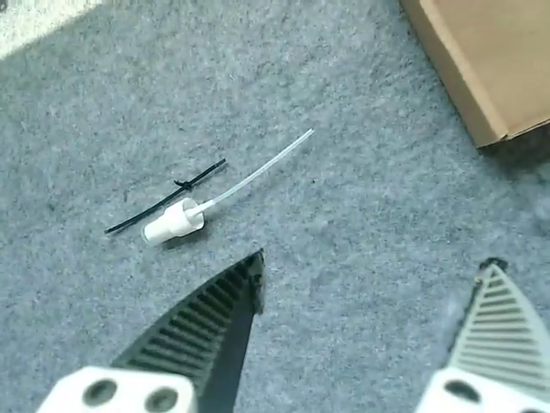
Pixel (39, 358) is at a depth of 31.7cm.
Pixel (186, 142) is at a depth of 27.0cm.
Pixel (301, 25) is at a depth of 24.5cm.
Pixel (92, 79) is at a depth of 28.6cm.
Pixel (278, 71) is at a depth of 25.0cm.
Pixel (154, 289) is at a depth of 28.5cm.
